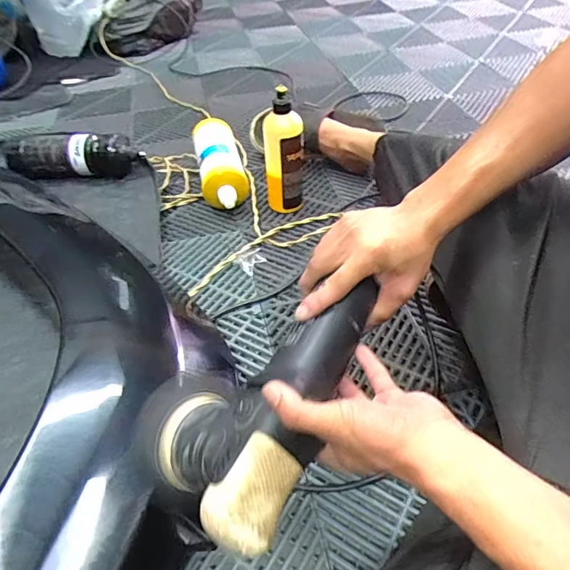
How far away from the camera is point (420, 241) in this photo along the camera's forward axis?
0.424m

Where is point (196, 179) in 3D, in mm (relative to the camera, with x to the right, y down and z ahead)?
(-177, -211, 911)

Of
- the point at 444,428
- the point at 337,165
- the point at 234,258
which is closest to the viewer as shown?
the point at 444,428

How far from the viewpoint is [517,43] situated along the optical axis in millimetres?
1360

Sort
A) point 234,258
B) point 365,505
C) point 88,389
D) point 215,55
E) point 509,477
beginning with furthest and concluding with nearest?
1. point 215,55
2. point 234,258
3. point 88,389
4. point 365,505
5. point 509,477

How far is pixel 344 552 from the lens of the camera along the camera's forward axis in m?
0.440

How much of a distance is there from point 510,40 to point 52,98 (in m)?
1.349

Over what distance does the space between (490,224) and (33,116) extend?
1.223 metres

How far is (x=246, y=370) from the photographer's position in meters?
0.590

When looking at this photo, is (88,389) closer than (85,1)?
Yes

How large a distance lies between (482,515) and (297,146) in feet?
1.997

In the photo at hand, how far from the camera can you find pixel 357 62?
1301 mm

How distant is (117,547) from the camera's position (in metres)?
0.372

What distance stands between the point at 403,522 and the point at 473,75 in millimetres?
1164

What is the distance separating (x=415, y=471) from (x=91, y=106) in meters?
1.248

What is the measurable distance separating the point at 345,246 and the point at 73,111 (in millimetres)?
1086

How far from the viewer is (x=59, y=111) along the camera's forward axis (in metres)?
1.240

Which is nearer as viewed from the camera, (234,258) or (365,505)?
(365,505)

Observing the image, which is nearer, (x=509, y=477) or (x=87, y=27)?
(x=509, y=477)

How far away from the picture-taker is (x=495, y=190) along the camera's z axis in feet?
1.370

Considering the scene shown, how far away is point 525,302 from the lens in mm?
399

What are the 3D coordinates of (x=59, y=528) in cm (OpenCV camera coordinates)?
(-18.9, 20.4, 38.2)

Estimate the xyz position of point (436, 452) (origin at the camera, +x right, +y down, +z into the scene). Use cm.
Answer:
(9.8, 10.8, 29.4)
